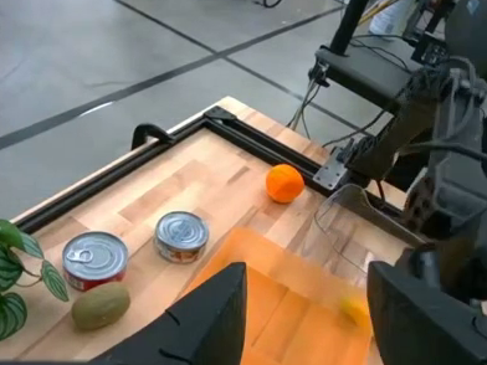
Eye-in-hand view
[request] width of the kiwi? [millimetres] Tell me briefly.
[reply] Side to side, the width of the kiwi is about 51 millimeters.
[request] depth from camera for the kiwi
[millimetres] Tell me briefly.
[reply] The estimated depth of the kiwi from the camera is 501 millimeters.
